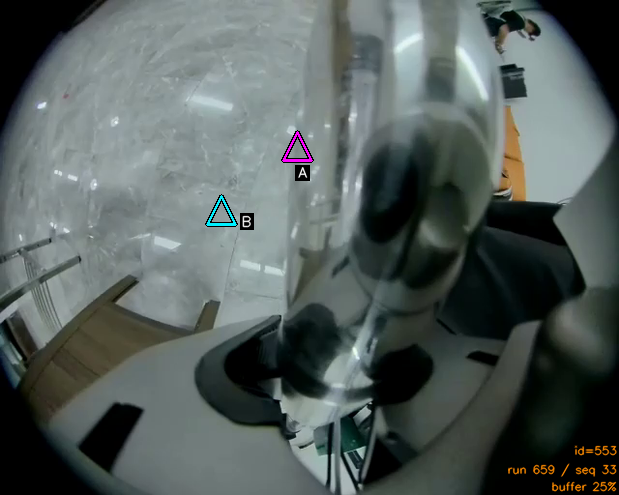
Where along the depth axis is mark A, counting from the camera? 52 cm
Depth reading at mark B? 49 cm
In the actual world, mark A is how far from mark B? 39 cm
